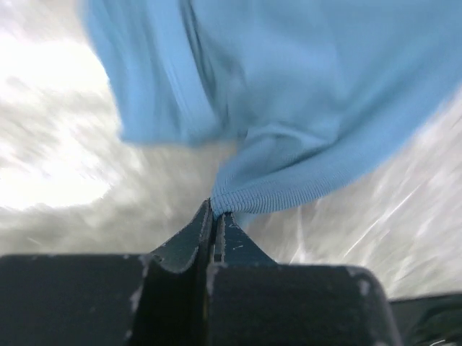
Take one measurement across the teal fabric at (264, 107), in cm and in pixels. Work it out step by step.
Actual size ≈ 24.3 cm
Edge pixels: (118, 107), (437, 107)
Size in the image = 437 - 118 = 319 px
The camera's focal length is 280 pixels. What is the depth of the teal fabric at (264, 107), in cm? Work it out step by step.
Distance = focal length * actual size / size in the image = 280 * 24.3 / 319 = 21.3 cm
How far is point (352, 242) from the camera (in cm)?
26.7
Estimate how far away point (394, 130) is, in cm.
21.6
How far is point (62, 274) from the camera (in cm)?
3.2
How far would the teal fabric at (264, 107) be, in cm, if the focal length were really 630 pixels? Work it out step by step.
Distance = focal length * actual size / size in the image = 630 * 24.3 / 319 = 48.0 cm
